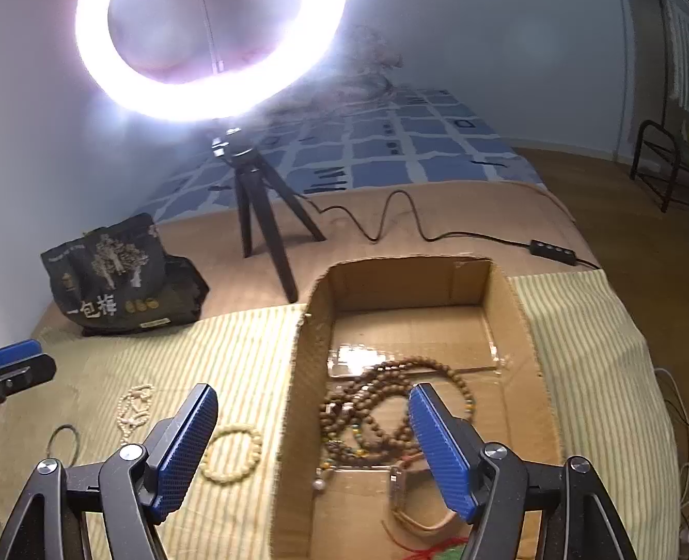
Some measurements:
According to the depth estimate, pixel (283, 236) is 0.466 metres from the camera.
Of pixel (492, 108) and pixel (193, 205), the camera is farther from pixel (492, 108).
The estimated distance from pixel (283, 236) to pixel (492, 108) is 1.436 metres.
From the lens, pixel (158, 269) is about 0.307 metres away.
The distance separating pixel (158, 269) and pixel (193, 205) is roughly 0.383 metres.
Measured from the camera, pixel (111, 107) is 0.609 metres away.
